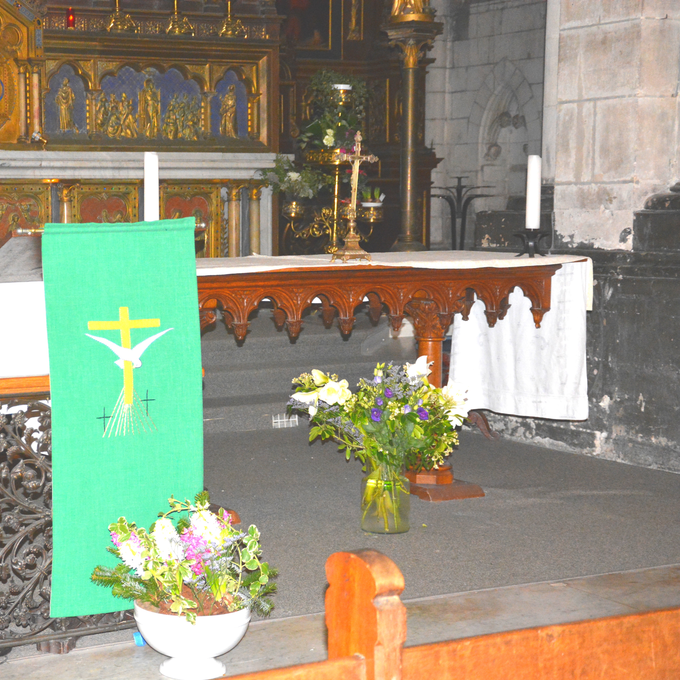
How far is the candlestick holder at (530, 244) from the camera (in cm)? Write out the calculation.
Endpoints: (513, 235), (547, 235)
Real span ≈ 14.6 cm
Apparent span = 547 - 513 = 34 px
Focal length ≈ 1700 px
Depth = focal length × real span / apparent span = 1700 × 14.6 / 34 = 730.0 cm
